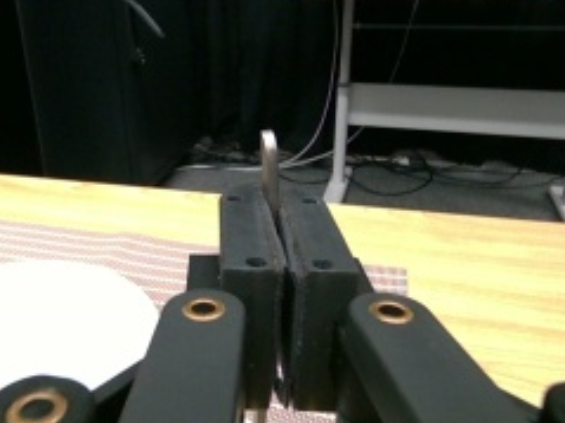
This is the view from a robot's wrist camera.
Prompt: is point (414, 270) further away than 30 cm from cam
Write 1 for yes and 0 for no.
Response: 1

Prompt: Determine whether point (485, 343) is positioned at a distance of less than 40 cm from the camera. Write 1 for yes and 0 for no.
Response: 1

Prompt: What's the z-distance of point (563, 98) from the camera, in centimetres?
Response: Around 161.3 cm.

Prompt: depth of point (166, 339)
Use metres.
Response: Around 0.062 m.

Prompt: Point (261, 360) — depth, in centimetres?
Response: Around 8.1 cm.

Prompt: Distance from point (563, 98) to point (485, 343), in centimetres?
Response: Around 153.8 cm.

